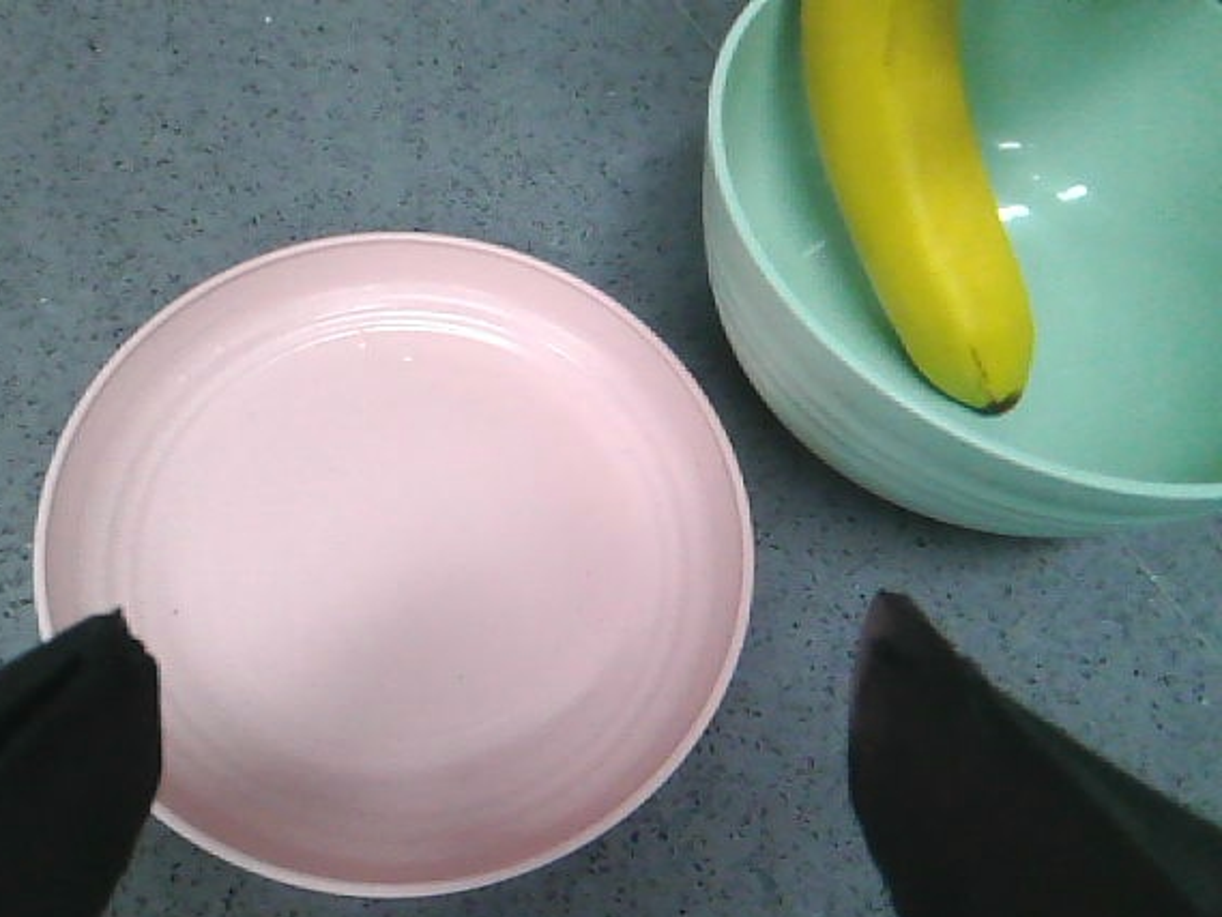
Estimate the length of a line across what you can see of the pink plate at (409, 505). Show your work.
Actual size: about 19.5 cm
Opposite edges: (224, 273), (578, 845)
Apparent size = sqrt((578 - 224)^2 + (845 - 273)^2) = 673 px
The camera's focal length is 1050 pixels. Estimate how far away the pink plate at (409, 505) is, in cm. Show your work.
Depth = focal length * actual size / apparent size = 1050 * 19.5 / 673 = 30.4 cm
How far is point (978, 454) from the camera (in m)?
0.238
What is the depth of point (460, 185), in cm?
38.3
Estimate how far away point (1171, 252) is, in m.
0.345
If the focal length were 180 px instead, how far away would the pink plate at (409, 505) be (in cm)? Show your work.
Depth = focal length * actual size / apparent size = 180 * 19.5 / 673 = 5.2 cm
